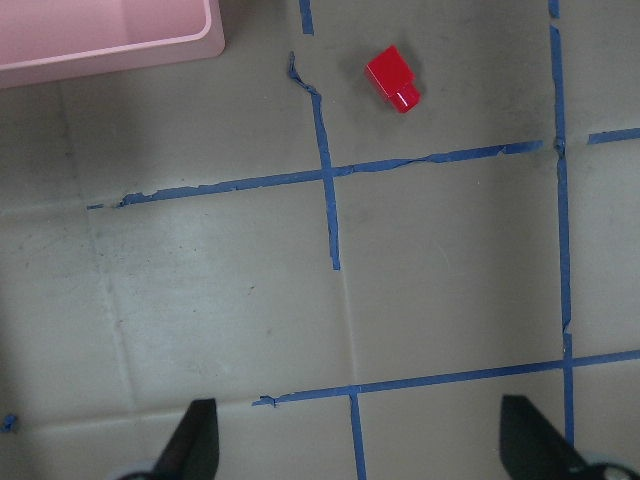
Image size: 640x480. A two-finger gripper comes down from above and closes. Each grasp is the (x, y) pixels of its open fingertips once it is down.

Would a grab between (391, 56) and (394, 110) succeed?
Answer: No

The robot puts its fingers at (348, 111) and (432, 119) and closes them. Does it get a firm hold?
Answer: No

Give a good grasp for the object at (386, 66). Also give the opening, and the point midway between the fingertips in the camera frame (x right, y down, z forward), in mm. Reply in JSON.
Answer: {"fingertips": [[370, 101], [415, 67]], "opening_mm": 54, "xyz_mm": [64, -147, 447]}

